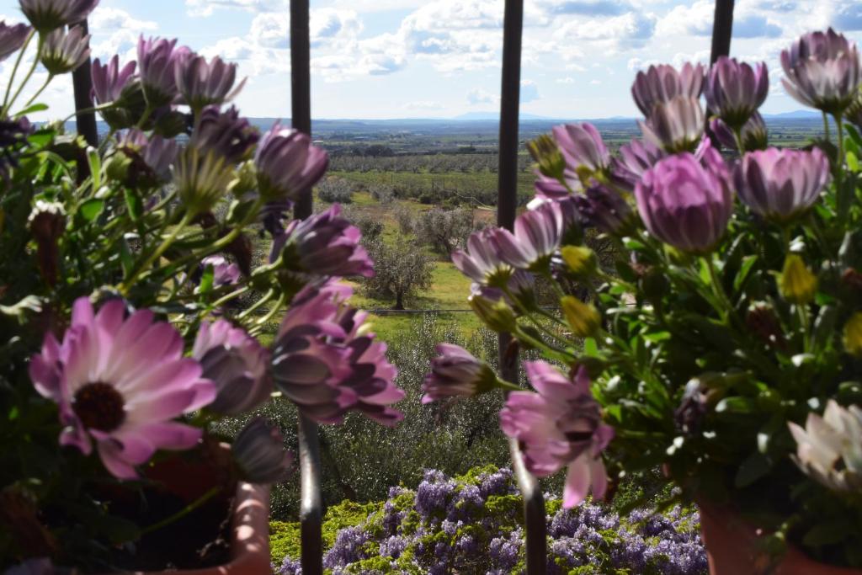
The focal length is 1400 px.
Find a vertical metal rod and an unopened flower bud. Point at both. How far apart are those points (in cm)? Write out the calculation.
Vertical metal rod: pixel (83, 99), depth ≈ 82.5 cm
Unopened flower bud: pixel (47, 236), depth ≈ 50.7 cm
Difference across the image ≈ 11.4 cm
Depth difference = 82.5 − 50.7 = 31.8 cm
Distance = √(difference across the image² + depth difference²) = √(11.4² + 31.8²) = 33.8 cm
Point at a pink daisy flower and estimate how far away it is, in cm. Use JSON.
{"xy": [119, 385], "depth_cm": 44.2}
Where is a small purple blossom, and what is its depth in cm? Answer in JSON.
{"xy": [687, 201], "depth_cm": 49.9}
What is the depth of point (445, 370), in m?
0.590
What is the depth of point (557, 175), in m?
0.631
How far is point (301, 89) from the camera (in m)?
0.802
